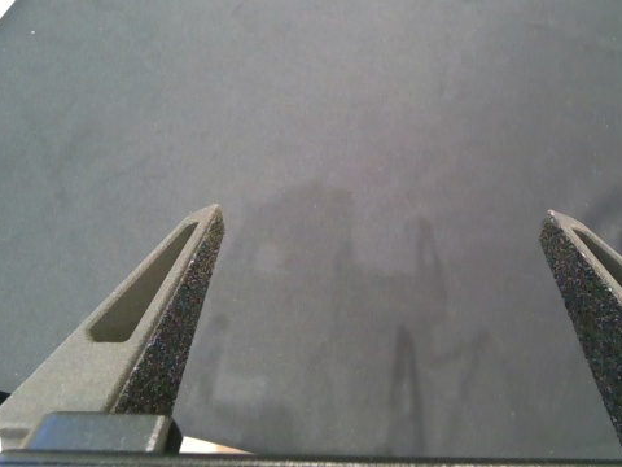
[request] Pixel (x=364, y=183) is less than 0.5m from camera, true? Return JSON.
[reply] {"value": true}
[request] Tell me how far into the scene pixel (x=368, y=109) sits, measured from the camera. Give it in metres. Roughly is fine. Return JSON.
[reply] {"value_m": 0.29}
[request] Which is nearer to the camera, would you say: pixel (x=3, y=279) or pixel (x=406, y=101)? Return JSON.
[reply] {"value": "pixel (x=3, y=279)"}
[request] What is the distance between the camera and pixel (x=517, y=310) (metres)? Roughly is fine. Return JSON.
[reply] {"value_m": 0.24}
